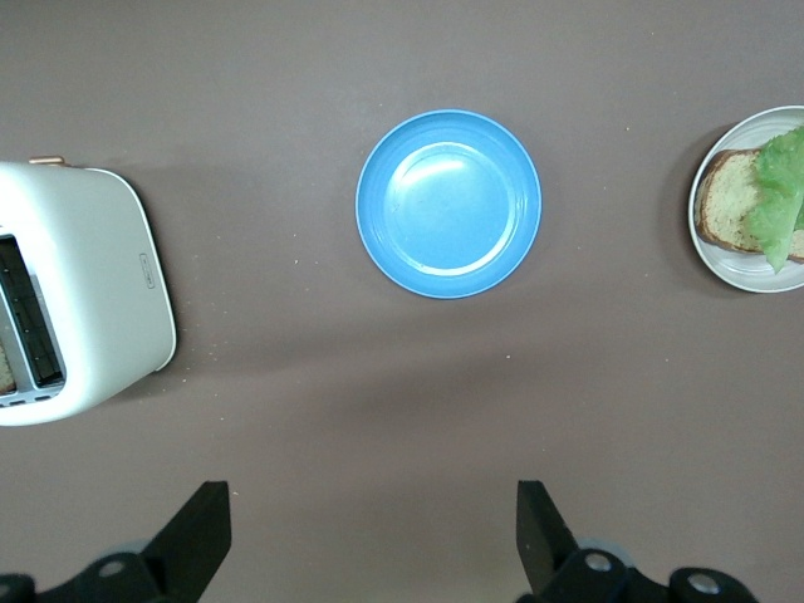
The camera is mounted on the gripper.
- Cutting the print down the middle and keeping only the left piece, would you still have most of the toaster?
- yes
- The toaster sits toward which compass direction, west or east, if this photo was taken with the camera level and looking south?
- east
